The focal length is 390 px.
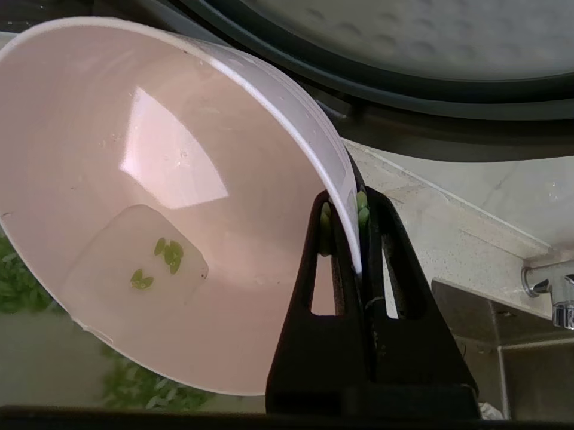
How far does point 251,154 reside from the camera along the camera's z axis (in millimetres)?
173

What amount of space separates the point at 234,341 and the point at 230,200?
0.222 ft

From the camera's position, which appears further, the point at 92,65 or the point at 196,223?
the point at 196,223

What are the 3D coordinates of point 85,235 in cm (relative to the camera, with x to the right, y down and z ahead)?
(-9.3, 0.9, 18.5)

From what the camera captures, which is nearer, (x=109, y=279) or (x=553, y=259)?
(x=109, y=279)

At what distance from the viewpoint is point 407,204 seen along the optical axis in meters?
0.467

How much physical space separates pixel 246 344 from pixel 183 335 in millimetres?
33

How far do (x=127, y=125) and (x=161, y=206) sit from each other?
1.71 inches

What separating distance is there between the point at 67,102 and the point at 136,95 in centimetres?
2.5

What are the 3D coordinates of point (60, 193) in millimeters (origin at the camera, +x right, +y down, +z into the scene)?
(-99, -9, 175)

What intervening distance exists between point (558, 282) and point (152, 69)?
2.036 ft

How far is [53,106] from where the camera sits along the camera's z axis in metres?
0.151

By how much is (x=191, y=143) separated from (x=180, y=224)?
0.146 ft

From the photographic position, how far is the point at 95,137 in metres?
0.173

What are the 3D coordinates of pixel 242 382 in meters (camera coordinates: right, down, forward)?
(-0.019, 0.071, 0.165)

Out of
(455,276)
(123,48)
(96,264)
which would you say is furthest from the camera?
(455,276)

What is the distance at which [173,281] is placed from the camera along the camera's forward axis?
203mm

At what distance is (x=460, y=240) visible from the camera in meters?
0.508

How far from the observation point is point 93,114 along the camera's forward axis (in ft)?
0.540

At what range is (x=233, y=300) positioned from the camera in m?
0.200

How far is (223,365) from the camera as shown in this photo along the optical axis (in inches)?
6.93

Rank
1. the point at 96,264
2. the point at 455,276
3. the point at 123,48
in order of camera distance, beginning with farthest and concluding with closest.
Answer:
the point at 455,276 > the point at 96,264 > the point at 123,48

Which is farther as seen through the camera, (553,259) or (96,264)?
(553,259)
